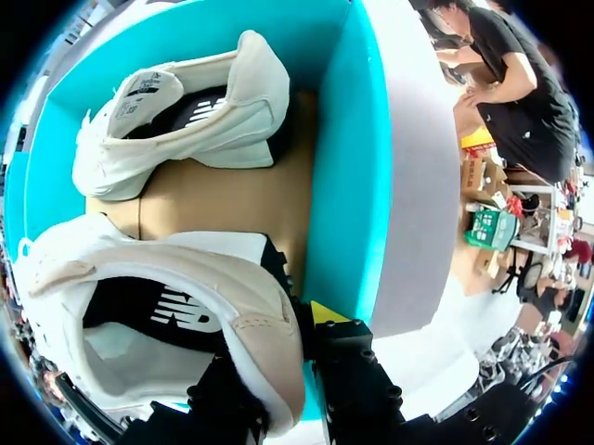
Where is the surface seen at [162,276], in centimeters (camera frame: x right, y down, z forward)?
(-5.9, 2.2, 7.1)

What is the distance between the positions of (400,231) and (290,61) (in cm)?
22.9

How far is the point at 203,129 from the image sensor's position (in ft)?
0.342

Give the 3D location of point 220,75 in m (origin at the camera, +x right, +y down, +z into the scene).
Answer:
(-0.063, -0.127, 0.119)

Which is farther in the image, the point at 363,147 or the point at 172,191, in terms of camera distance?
the point at 172,191

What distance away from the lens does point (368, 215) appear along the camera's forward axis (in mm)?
75

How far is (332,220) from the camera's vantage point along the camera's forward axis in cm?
12.4

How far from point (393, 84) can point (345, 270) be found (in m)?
0.268

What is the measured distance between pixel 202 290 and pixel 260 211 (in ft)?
0.446

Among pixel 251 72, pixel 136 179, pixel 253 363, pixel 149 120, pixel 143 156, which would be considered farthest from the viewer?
pixel 136 179

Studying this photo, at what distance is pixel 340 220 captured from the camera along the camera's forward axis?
11.0 cm

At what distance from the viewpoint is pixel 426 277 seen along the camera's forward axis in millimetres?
237

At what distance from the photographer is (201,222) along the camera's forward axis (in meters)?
0.196

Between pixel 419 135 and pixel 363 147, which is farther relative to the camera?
pixel 419 135

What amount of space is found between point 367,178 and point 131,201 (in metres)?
0.261

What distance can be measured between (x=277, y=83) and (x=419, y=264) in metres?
0.270

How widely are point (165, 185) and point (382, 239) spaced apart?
0.223m

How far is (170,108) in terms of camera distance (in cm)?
13.7

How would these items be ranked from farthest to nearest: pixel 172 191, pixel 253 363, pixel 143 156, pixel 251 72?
pixel 172 191 > pixel 143 156 > pixel 251 72 > pixel 253 363

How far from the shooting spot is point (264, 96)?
0.316ft

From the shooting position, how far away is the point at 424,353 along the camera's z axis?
0.265 metres

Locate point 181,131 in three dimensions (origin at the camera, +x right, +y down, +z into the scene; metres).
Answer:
(-0.073, -0.062, 0.100)

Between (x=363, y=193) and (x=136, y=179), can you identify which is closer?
(x=363, y=193)
